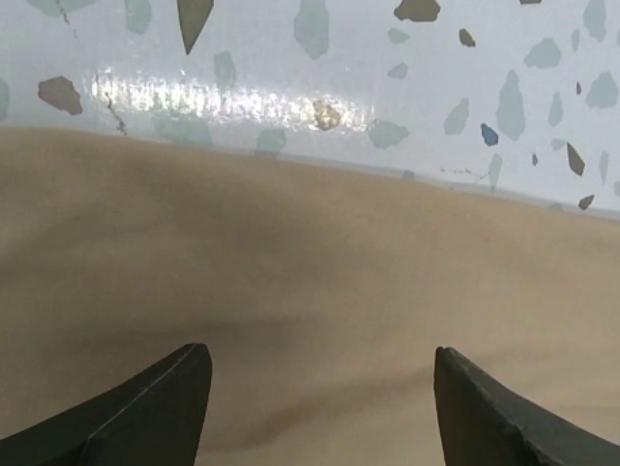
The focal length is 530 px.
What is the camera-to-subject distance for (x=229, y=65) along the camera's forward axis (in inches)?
6.46

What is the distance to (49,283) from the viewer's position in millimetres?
152

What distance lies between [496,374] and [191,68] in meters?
0.18

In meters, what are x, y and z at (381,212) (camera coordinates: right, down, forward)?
(0.026, -0.008, 0.194)

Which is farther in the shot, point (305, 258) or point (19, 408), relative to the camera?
point (305, 258)

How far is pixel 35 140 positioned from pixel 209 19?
59 millimetres

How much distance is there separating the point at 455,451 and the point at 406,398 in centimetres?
9.9

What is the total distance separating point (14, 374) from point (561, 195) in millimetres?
221

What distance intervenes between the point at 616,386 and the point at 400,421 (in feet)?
0.47

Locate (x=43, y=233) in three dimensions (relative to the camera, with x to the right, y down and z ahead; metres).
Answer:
(-0.073, 0.000, 0.150)

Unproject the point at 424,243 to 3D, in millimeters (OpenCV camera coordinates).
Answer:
(45, 4, 204)

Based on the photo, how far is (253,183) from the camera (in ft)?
0.56

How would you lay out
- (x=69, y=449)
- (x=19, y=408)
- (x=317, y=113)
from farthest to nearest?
(x=317, y=113), (x=19, y=408), (x=69, y=449)

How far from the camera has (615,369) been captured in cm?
26.9

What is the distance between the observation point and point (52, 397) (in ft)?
0.51

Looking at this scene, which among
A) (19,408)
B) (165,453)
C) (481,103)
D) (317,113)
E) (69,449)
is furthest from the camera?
(481,103)

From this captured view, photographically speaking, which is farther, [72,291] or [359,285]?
[359,285]

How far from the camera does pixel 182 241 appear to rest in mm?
166

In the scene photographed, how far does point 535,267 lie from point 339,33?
0.14 metres

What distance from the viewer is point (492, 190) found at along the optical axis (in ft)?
0.71

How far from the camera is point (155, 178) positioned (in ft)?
0.52

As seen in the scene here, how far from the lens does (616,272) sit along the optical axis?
257 mm

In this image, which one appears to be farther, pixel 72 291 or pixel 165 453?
pixel 72 291
